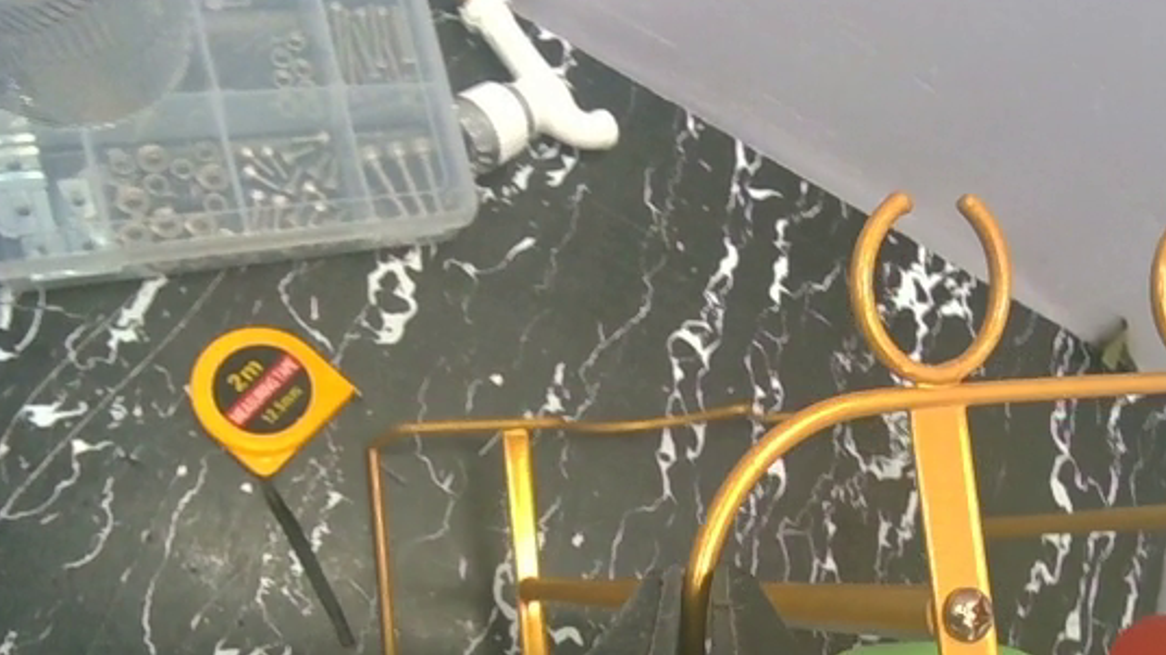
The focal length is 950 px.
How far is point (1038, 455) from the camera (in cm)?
62.7
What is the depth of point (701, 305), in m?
0.533
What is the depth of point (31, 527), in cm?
38.4
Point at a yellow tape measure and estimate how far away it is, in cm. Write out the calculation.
Position in the image: (268, 390)
Edge pixels: (210, 344), (310, 437)
Apparent size = sqrt((310 - 210)**2 + (437 - 344)**2) = 137 px
Real size ~ 5.8 cm
Distance = focal length * real size / apparent size = 950 * 5.8 / 137 = 40.2 cm
